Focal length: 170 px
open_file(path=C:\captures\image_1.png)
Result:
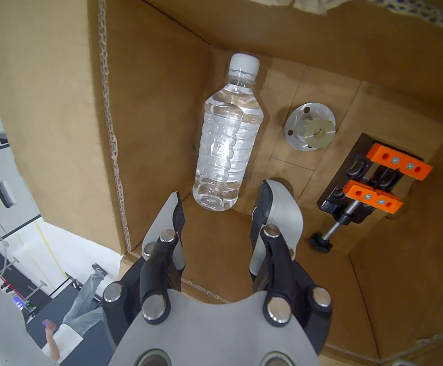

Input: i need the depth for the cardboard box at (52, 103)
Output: 0.115 meters
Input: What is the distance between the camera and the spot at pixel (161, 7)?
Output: 0.116 meters
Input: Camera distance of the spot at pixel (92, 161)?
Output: 0.130 meters
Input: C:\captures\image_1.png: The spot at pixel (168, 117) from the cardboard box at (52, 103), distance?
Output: 0.092 meters
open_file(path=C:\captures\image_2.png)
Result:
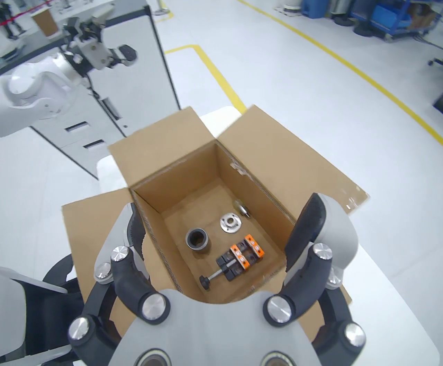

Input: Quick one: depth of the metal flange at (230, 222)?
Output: 0.465 meters
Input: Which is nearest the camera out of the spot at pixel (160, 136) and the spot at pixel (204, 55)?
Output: The spot at pixel (160, 136)
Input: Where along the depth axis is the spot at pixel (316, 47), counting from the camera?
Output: 2.063 meters
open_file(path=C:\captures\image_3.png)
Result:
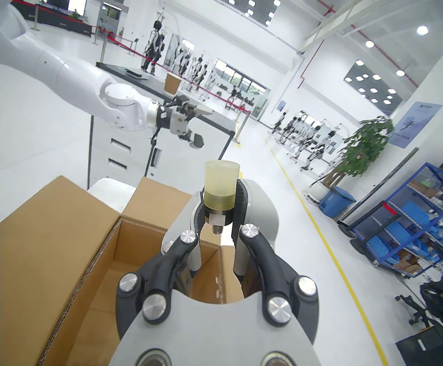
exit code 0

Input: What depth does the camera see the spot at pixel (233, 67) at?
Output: 5.186 meters
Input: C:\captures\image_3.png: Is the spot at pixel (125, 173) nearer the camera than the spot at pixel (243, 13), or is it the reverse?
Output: The spot at pixel (125, 173)
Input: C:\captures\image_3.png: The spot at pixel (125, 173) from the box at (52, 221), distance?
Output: 0.866 meters
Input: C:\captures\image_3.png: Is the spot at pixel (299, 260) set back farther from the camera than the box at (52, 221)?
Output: Yes
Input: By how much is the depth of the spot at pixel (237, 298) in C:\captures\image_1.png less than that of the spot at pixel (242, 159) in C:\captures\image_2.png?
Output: 0.177 meters
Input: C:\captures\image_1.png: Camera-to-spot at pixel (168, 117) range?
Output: 0.175 meters
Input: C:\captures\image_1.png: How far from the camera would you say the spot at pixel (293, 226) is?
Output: 0.092 meters
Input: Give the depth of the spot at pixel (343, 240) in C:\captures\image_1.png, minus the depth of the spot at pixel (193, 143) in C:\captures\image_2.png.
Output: -0.134 meters
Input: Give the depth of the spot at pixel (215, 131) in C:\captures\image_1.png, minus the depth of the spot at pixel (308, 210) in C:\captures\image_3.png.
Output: -2.731 meters
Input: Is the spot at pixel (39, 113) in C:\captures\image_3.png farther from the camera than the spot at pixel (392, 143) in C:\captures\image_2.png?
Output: Yes
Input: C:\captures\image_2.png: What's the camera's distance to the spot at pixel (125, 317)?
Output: 0.257 meters
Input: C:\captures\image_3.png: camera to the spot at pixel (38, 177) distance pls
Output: 1.130 meters
